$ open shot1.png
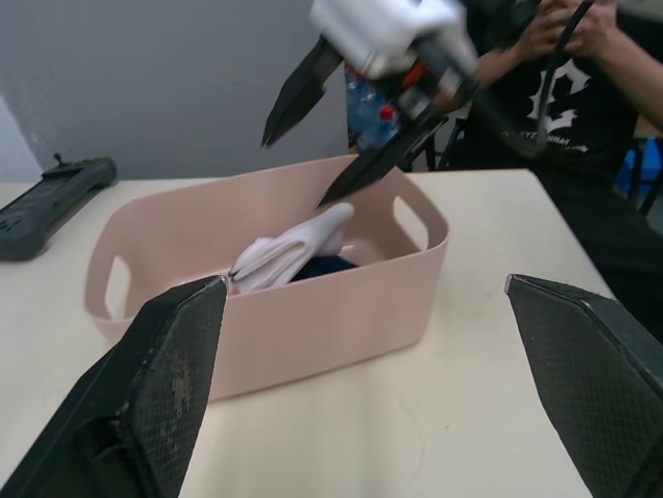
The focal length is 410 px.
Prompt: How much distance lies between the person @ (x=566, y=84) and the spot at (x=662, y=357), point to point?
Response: Straight line: 98.0 centimeters.

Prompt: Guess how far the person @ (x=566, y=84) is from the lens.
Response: About 85.3 centimeters from the camera.

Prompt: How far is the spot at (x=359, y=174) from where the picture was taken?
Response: 24.1 centimeters from the camera.

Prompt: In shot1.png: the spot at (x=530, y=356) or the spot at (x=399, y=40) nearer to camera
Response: It's the spot at (x=530, y=356).

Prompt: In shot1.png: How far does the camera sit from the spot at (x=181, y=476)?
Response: Maybe 7.0 centimeters.

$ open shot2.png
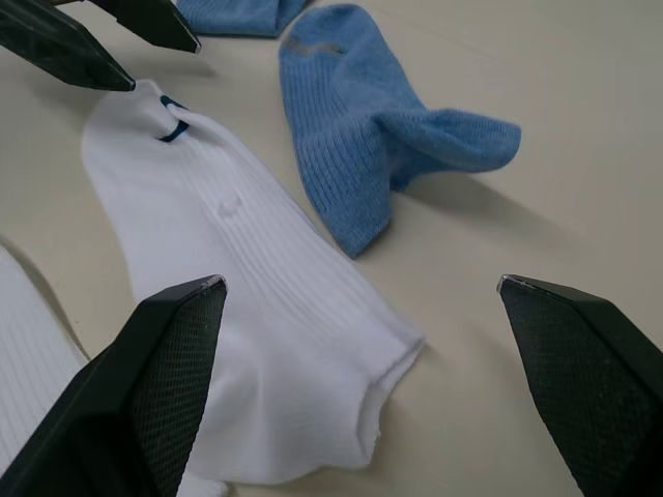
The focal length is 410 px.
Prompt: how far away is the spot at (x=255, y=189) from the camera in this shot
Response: 19.0 centimeters or so.

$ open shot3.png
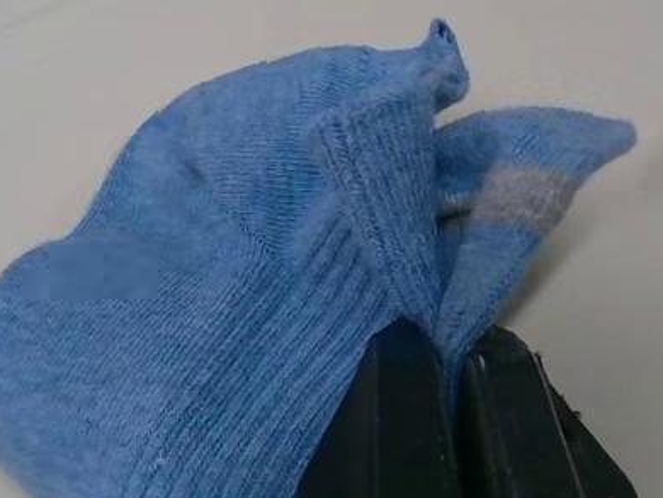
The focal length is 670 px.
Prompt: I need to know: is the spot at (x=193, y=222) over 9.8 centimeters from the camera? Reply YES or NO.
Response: YES

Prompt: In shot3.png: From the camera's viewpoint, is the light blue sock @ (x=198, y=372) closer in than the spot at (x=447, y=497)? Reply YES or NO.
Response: NO

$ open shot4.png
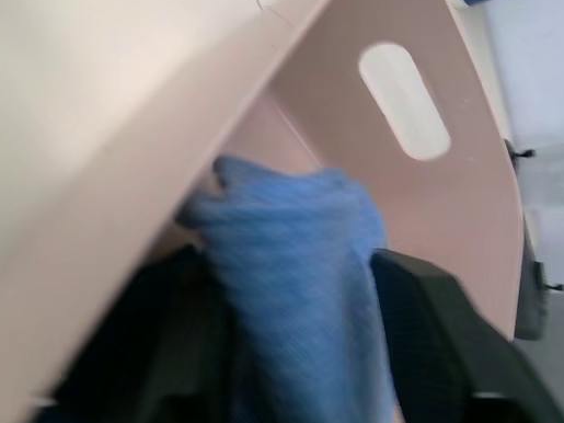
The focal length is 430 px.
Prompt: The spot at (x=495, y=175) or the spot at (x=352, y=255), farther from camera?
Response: the spot at (x=495, y=175)

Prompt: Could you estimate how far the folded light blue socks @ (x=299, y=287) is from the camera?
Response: Estimated at 7.3 centimeters.

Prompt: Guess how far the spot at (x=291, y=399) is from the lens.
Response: Close to 7.2 centimeters.

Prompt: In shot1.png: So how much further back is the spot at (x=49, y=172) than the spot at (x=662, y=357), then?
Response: About 52.9 centimeters further away.

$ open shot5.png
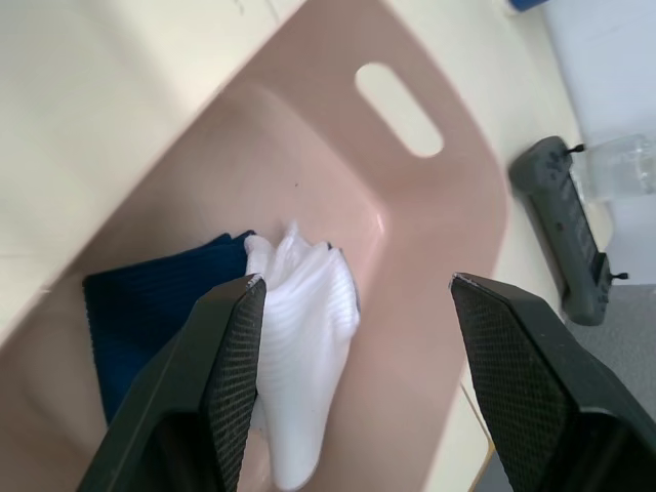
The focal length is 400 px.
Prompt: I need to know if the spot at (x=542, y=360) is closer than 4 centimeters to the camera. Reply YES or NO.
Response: NO

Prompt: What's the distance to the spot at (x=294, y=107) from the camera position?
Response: Maybe 23.9 centimeters.

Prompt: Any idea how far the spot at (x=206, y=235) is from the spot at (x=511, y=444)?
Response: Just about 16.8 centimeters.

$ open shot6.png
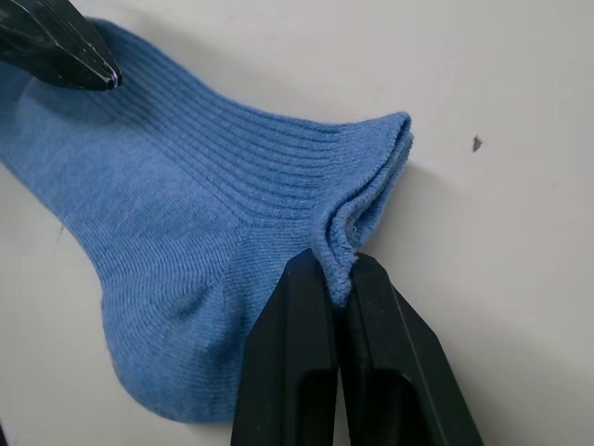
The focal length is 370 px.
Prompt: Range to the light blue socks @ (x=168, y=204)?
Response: 11.8 centimeters from the camera.

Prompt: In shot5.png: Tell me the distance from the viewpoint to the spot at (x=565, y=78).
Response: Its depth is about 53.0 centimeters.

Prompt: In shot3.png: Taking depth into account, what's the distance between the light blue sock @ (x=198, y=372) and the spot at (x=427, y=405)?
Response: ~4.2 centimeters

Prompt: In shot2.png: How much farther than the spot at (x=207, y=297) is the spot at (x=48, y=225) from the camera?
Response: Close to 9.1 centimeters.

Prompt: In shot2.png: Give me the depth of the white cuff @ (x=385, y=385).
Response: The camera is 13.4 centimeters from the white cuff @ (x=385, y=385).

